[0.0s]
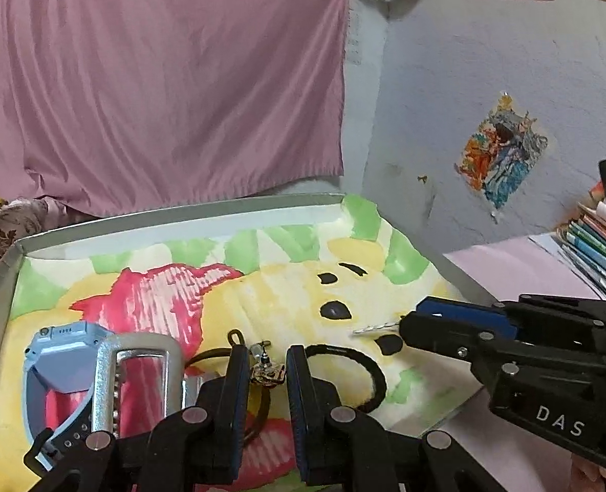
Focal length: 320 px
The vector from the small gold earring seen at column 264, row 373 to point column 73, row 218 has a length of 116.4 cm.
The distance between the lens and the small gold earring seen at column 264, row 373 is 16.0 cm.
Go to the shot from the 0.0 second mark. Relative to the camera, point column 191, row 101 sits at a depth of 100.9 cm.
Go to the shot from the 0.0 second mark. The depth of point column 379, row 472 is 5.4 cm.
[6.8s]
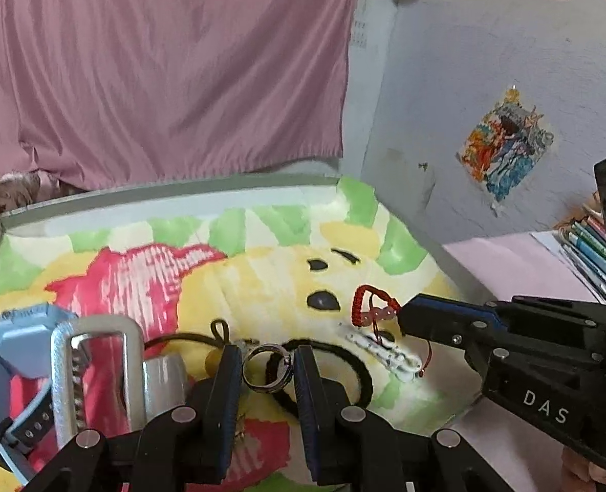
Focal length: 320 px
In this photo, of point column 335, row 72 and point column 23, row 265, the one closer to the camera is point column 23, row 265.
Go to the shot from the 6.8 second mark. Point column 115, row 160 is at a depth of 100.2 cm.
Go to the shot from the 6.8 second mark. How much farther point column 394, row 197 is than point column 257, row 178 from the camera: 106.8 cm.
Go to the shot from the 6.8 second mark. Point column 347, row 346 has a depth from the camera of 17.5 cm.
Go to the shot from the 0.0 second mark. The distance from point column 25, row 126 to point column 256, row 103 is 88.4 cm.
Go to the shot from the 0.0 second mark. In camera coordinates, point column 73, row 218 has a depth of 95.1 cm.
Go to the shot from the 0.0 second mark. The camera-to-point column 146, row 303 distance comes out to 19.8 cm.
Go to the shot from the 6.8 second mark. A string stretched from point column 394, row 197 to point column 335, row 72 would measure 60.0 cm.
